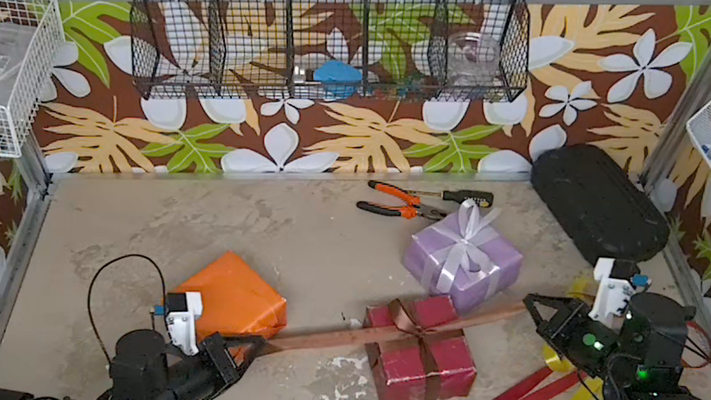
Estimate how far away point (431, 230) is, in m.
1.052
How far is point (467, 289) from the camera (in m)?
0.983
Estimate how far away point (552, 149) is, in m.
1.226
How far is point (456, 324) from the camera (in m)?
0.906
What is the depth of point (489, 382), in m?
0.965
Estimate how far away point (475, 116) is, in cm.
116.8
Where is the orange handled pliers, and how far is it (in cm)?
(414, 208), 116.1 cm
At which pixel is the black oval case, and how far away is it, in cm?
(616, 221), 108.9 cm
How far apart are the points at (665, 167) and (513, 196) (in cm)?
29.6
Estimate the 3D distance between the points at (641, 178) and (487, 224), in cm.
43.7
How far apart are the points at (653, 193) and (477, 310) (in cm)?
51.6
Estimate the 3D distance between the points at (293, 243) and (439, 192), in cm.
29.2
